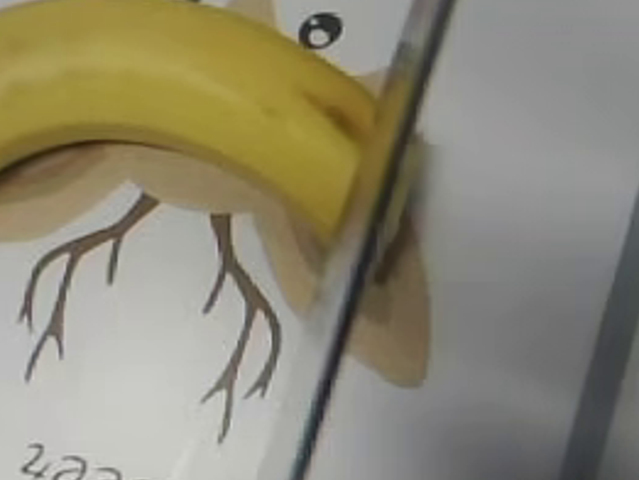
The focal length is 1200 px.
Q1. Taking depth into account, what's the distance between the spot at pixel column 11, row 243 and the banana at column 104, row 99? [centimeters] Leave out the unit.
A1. 5.2

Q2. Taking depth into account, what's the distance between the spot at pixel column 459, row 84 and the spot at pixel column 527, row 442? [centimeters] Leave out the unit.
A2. 9.0

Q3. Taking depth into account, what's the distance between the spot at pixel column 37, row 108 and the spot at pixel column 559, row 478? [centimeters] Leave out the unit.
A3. 15.4

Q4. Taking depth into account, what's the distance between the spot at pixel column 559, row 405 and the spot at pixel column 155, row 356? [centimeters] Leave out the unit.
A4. 10.0

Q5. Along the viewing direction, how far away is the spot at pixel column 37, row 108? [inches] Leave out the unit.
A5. 11.3

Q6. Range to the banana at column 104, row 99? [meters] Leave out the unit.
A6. 0.287

